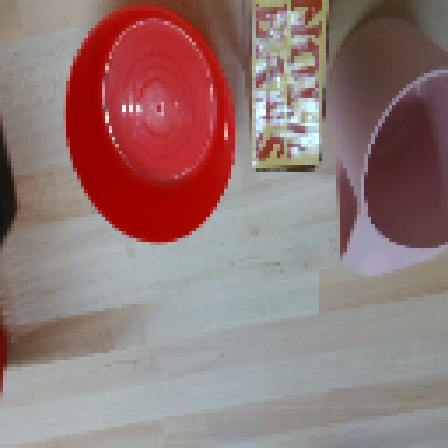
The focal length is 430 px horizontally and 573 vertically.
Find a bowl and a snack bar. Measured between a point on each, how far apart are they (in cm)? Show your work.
Bowl: at (152, 120), depth ≈ 33.0 cm
Snack bar: at (292, 85), depth ≈ 20.3 cm
Difference across the image ≈ 8.8 cm
Depth difference = 33.0 - 20.3 = 12.7 cm
Straight-line distance = √(difference across the image² + depth difference²) = √(8.8² + 12.7²) = 15.5 cm
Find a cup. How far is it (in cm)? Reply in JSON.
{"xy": [397, 148], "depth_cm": 31.9}
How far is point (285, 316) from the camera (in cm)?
40.1
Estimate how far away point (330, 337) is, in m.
0.409
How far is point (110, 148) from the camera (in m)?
0.333
